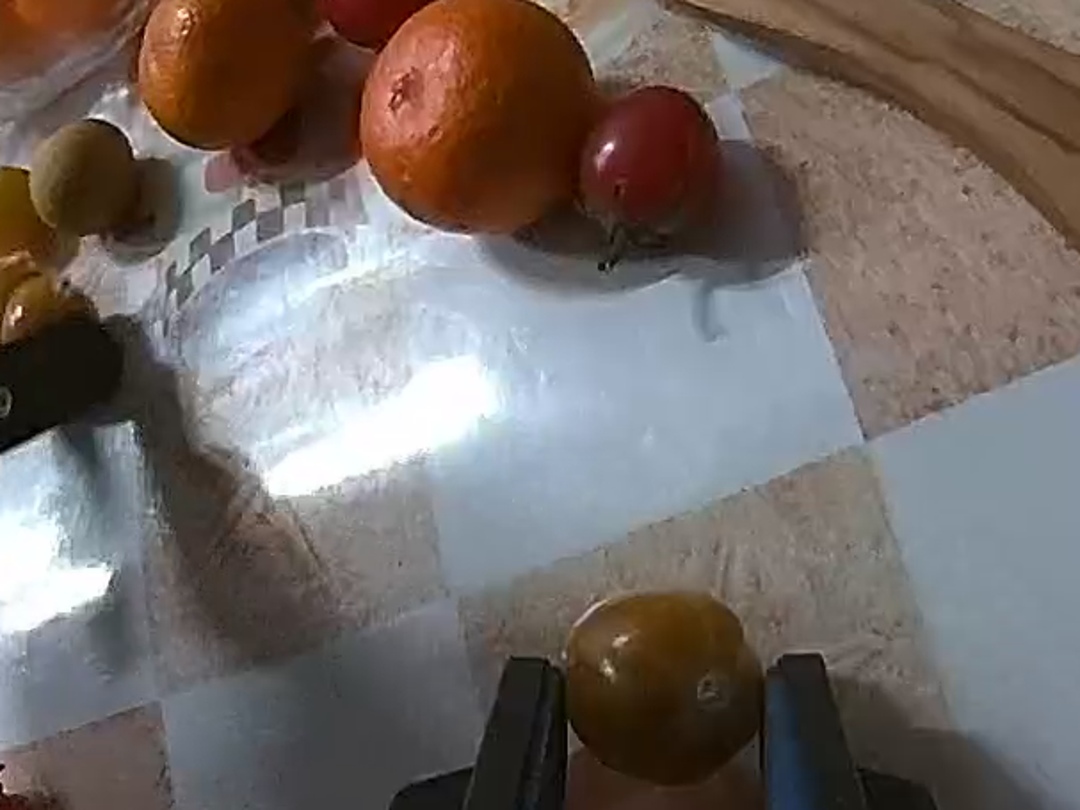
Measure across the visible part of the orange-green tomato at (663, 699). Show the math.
Actual span ≈ 2.2 cm
Edge pixels: (663, 591), (663, 784)
Span in pixels = 784 − 591 = 193 px
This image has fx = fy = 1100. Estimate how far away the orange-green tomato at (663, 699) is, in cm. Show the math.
Distance from the camera = focal length × actual span / span in pixels = 1100 × 2.2 / 193 = 12.5 cm
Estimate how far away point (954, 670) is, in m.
0.14
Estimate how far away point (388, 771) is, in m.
0.16
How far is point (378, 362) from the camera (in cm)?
18.4
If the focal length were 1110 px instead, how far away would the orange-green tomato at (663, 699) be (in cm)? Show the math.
Distance from the camera = focal length × actual span / span in pixels = 1110 × 2.2 / 193 = 12.7 cm
